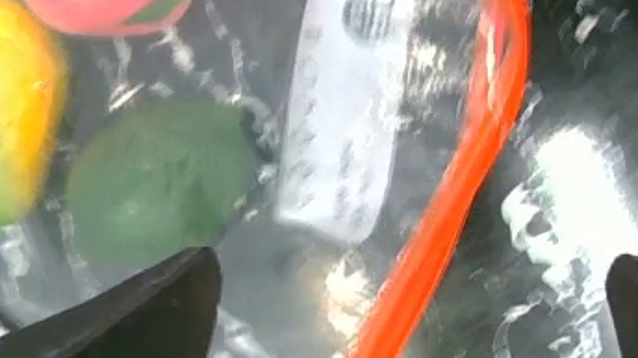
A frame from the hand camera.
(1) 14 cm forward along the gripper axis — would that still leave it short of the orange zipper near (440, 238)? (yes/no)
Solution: no
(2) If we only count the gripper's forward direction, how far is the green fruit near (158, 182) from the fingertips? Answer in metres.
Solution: 0.151 m
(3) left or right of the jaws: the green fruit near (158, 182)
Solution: left
